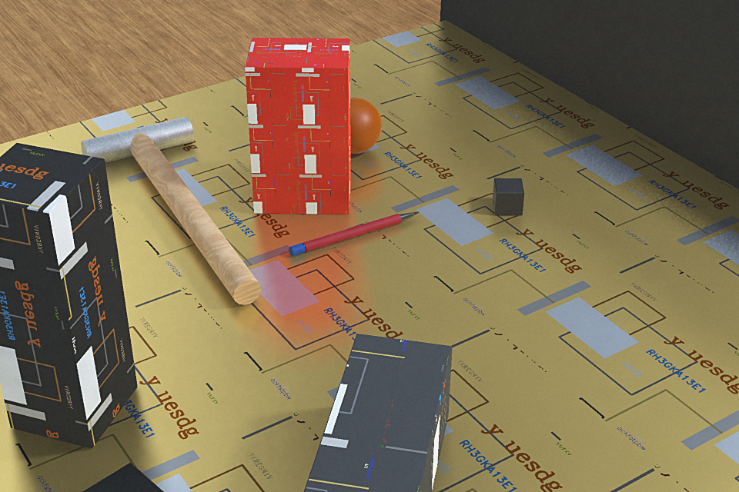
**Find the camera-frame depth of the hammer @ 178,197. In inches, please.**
42.4 inches

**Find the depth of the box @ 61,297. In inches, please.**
30.1 inches

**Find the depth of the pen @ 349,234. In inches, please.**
41.7 inches

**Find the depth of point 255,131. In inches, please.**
41.3 inches

